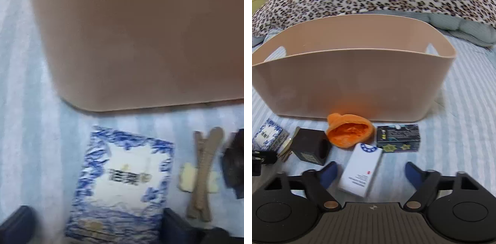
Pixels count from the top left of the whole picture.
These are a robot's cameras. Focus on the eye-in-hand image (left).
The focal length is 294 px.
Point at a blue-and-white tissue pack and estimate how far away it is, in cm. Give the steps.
Pixel: (121, 188)
Endpoints: (77, 183), (164, 202)
Size in pixels = sqrt((164 - 77)^2 + (202 - 183)^2) = 89 px
Real size ≈ 4.6 cm
Distance from the camera = focal length * real size / size in pixels = 294 * 4.6 / 89 = 15.2 cm
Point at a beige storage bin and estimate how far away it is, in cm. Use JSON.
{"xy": [174, 29], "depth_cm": 11.7}
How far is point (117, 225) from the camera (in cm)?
14.2
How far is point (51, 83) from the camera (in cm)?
19.7
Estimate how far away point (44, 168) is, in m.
0.172
